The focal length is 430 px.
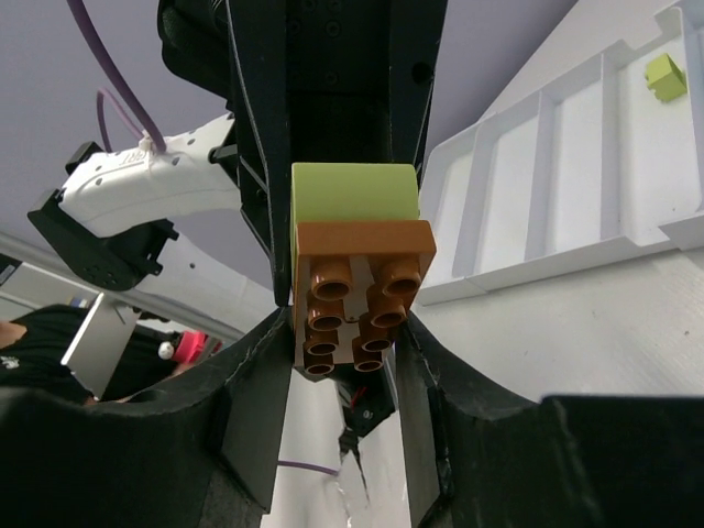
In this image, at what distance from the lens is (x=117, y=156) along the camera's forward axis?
0.37m

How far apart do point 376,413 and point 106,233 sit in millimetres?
385

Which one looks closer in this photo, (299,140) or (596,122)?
(299,140)

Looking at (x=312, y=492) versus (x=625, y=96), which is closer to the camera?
(x=625, y=96)

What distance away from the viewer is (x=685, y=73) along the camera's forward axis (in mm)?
413

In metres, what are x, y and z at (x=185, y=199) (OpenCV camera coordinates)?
(-0.142, -0.050, 0.348)

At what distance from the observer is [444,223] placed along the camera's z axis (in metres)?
0.66

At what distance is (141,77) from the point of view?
0.63 m

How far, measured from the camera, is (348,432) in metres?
0.61

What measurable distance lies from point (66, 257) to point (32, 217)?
2.14 inches

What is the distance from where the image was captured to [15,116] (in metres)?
0.64

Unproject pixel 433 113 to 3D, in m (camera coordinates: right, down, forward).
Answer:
(0.128, -0.259, 0.754)

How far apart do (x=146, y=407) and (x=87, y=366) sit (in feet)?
3.30

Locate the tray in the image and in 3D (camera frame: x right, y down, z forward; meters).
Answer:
[642, 165], at (0.274, -0.093, 0.415)

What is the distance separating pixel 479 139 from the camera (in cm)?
63.1

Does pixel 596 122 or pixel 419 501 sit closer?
pixel 419 501

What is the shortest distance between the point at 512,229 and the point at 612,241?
161mm

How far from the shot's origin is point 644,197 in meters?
0.40
